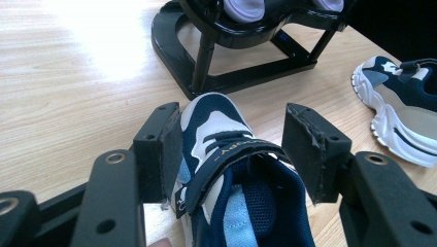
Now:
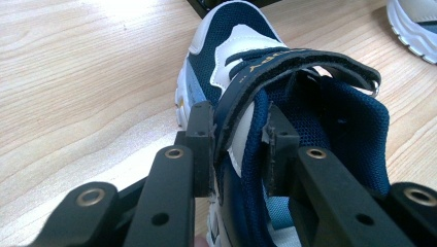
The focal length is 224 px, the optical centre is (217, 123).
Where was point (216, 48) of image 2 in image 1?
[198, 128]
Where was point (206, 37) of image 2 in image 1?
[190, 119]
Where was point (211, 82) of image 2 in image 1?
[192, 154]
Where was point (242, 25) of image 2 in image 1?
[217, 111]
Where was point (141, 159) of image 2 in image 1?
hidden
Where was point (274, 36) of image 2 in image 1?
[241, 120]
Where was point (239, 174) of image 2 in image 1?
[209, 222]
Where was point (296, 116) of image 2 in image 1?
[252, 182]
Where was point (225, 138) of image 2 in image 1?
[201, 197]
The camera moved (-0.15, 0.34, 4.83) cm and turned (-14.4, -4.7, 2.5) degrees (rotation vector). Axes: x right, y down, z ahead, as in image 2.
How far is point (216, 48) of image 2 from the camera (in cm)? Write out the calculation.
In image 1: (198, 128)
Lens distortion: small
Corrected for the turn = (198, 128) rotated by (14.4, 4.7, -2.5) degrees = (215, 71)
Parallax in y = 71 − 48 = 23 px
Pixels from centre = 71 − 123 = -52 px
Depth = (focal length × move down − pixels from centre × move ahead) / parallax = (224 × 0.34 − (-52) × 4.83) / 23 = (76.16 − (-251.16)) / 23 = 327.32 / 23 = 14.2 cm
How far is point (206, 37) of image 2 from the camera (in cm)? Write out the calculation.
In image 1: (190, 119)
Lens distortion: small
Corrected for the turn = (190, 119) rotated by (14.4, 4.7, -2.5) degrees = (207, 62)
Parallax in y = 62 − 37 = 25 px
Pixels from centre = 62 − 123 = -61 px
Depth = (focal length × move down − pixels from centre × move ahead) / parallax = (224 × 0.34 − (-61) × 4.83) / 25 = (76.16 − (-294.63)) / 25 = 370.79 / 25 = 14.8 cm
